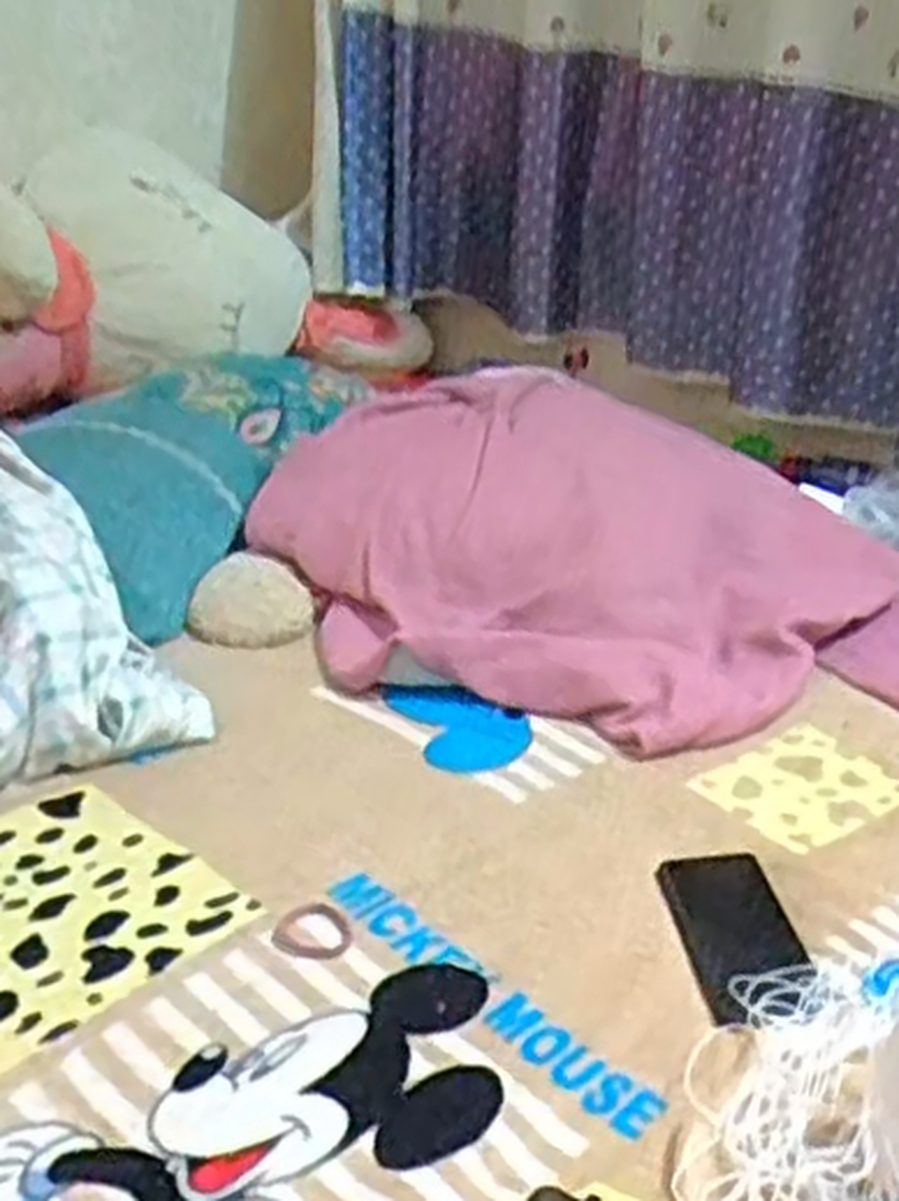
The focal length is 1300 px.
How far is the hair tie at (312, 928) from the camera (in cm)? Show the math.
Opposite edges: (272, 932), (352, 932)
True size across the view ≈ 5.1 cm
Size in pixels = 352 - 272 = 80 px
Distance from the camera = focal length * true size / size in pixels = 1300 * 5.1 / 80 = 82.9 cm
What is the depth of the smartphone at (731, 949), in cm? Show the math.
Opposite edges: (677, 859), (743, 1022)
True size across the view ≈ 12.1 cm
Size in pixels = sqrt((743 - 677)^2 + (1022 - 859)^2) = 176 px
Distance from the camera = focal length * true size / size in pixels = 1300 * 12.1 / 176 = 89.4 cm
